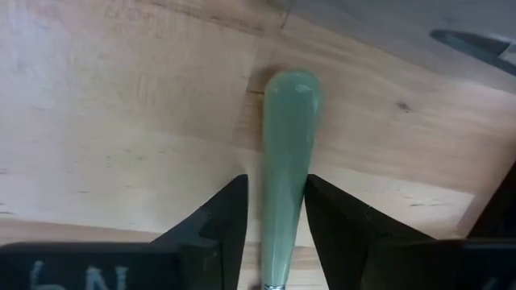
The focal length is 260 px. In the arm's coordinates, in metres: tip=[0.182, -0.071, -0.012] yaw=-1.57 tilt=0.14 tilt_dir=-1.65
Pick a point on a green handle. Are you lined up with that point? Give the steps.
Green handle: pixel (293, 89)
Where the gripper would land: (282, 187)
Gap right in the image: about 0.001 m
Gap up in the image: about 0.041 m
Image right, in the arm's axes = (cos(yaw), sin(yaw)) = (cos(-1.57), sin(-1.57)) = (0.001, -1.000)
Image up, in the arm's axes = (-sin(yaw), cos(yaw)) = (1.000, 0.001)
Move = gap right * image right + gap up * image up = 0.001 * (0.001, -1.000) + 0.041 * (1.000, 0.001) = (0.041, -0.001) m
Target = tip + move = (0.182, -0.071) + (0.041, -0.001) = (0.223, -0.072) m
Distance to move = sqrt(0.041^2 + (-0.001)^2) = 0.041 m
Lined up (within 0.02 m)? 0.041 >= 0.02, so no
